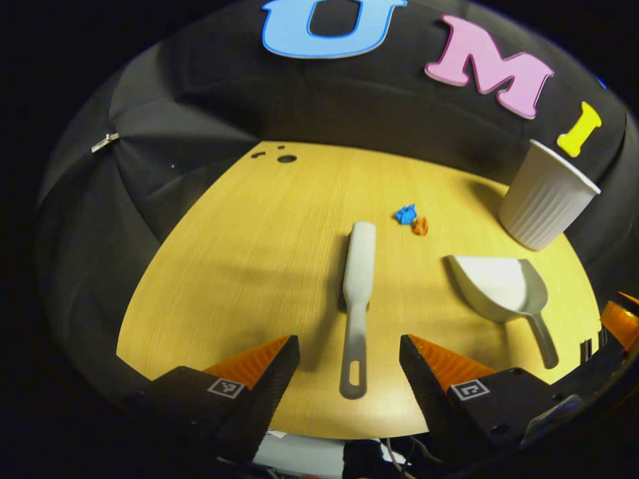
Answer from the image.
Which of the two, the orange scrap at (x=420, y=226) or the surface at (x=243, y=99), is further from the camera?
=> the surface at (x=243, y=99)
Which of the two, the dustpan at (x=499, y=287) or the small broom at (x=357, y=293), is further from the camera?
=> the dustpan
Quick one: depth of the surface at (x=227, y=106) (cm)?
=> 47.5 centimetres
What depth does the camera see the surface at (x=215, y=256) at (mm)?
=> 311 millimetres
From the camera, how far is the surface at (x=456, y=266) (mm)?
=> 275 millimetres
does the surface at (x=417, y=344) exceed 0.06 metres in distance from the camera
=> yep
